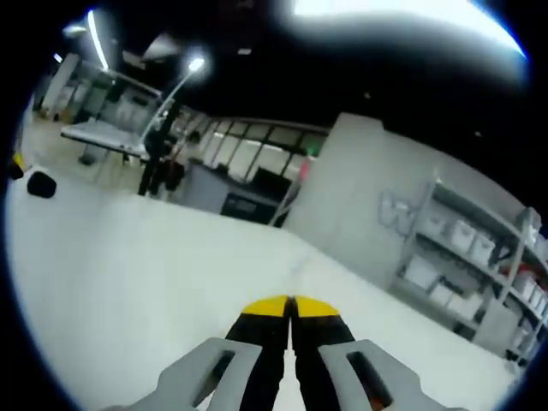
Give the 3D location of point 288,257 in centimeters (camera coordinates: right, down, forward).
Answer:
(0.8, 16.0, 62.9)

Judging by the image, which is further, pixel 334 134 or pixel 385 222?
pixel 334 134

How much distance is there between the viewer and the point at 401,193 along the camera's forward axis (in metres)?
2.174

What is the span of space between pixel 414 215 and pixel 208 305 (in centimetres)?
261.7

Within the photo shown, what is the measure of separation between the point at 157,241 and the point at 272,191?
2.612m

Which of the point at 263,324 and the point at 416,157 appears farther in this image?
the point at 416,157

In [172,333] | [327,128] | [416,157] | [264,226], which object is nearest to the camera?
[172,333]

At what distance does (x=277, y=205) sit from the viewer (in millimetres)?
2697

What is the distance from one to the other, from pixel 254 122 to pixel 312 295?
16.258ft

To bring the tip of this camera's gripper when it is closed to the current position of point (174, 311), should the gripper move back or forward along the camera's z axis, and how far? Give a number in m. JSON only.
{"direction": "forward", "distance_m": 0.048}

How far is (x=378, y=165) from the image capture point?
236.8 centimetres

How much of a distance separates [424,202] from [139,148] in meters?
2.120

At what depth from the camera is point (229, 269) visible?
0.358 meters

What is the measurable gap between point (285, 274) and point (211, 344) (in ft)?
1.444

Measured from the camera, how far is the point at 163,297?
18.4 cm

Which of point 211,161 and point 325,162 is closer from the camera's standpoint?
point 325,162

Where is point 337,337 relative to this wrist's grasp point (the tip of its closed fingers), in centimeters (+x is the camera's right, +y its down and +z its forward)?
(1.1, -0.2, -6.7)

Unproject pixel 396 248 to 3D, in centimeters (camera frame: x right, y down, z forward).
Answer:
(150.2, 50.1, 211.5)

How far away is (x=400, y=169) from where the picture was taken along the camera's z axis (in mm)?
2203

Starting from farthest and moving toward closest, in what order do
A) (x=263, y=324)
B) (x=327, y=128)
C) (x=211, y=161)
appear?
(x=211, y=161) > (x=327, y=128) > (x=263, y=324)

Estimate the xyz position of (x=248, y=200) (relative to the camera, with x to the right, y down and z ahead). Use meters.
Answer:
(-0.473, -0.144, 2.279)

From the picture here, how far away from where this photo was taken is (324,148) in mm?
2758

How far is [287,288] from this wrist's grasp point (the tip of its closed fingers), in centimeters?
30.2

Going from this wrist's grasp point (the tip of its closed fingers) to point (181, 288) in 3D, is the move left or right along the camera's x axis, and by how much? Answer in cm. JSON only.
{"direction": "left", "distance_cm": 16.9}

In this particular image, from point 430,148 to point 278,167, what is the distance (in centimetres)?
300.0

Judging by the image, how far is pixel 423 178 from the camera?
201.6 cm

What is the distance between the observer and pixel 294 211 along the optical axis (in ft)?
9.426
